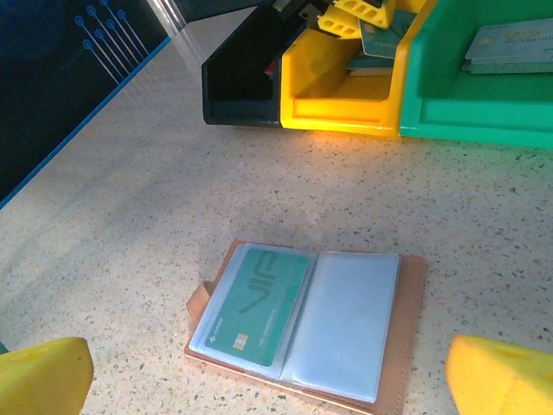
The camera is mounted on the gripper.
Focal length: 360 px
With a horizontal ruler's zero at the left edge of the photo, which has the larger reading, the green card at pixel [254, 311] or the greyish card at pixel [507, 46]? Answer: the greyish card
In the picture, if the greyish card at pixel [507, 46] slid a little to the right, would the sideways gap between the greyish card at pixel [507, 46] and the green card at pixel [254, 311] widen? Answer: yes
